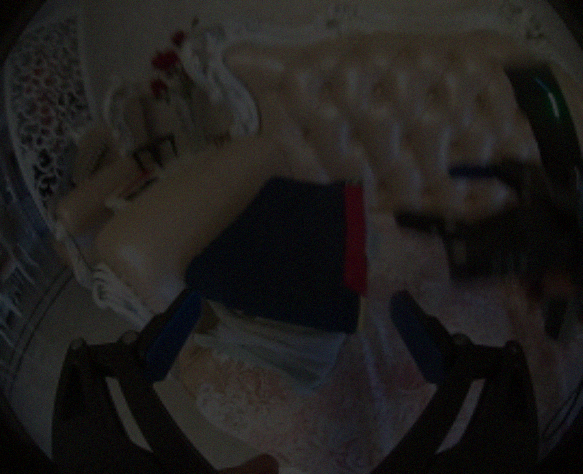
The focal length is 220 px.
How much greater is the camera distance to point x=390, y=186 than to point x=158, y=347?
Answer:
It's 47.1 cm farther away.
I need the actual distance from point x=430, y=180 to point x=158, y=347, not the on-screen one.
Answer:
The distance is about 62.0 cm.
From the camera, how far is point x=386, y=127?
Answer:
Point x=386, y=127 sits about 46.4 cm away.
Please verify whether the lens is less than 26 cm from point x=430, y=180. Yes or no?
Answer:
No.
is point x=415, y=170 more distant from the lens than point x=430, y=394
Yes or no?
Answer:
Yes.
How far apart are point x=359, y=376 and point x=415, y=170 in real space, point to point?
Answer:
Looks like 49.1 cm.
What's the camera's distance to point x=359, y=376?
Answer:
Approximately 24.5 cm.
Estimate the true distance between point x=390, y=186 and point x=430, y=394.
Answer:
approx 48.7 cm
